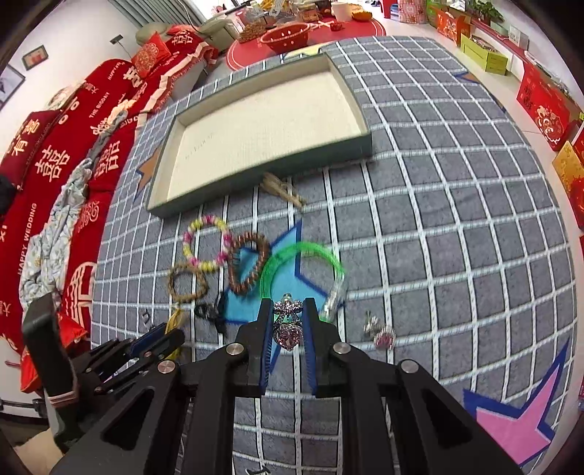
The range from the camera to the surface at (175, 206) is 261 mm.
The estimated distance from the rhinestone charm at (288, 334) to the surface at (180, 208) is 226 mm.
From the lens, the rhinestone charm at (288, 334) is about 123 mm away.
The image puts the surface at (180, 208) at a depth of 268 mm.
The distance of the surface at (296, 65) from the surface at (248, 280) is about 324 mm.
